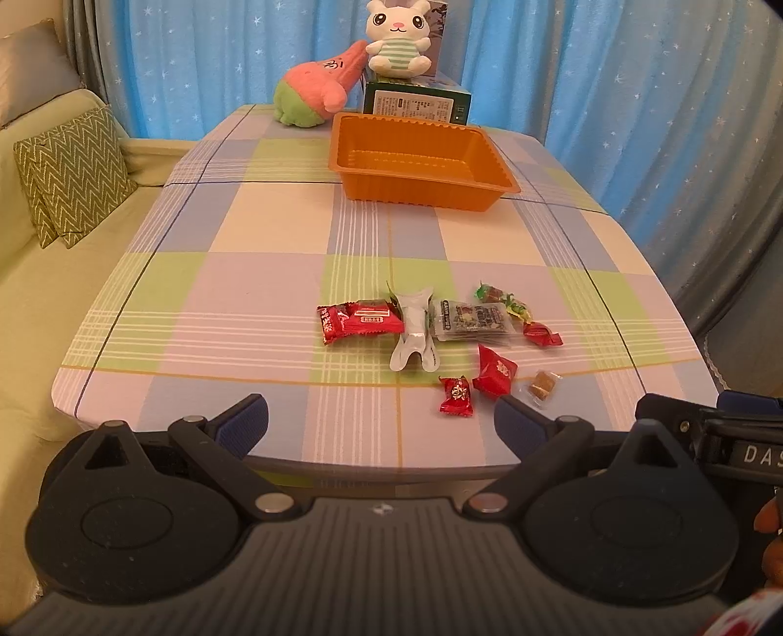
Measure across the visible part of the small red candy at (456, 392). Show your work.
Physical span ≈ 3.3 cm
Opposite edges: (456, 377), (456, 415)
Span in the image = 415 - 377 = 38 px
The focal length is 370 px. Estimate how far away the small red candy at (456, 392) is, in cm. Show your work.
Distance = focal length * physical span / span in the image = 370 * 3.3 / 38 = 32.1 cm
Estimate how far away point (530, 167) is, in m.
0.706
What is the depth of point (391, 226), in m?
0.485
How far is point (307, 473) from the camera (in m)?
0.268
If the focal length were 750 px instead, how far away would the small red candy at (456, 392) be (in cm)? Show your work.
Distance = focal length * physical span / span in the image = 750 * 3.3 / 38 = 65.1 cm
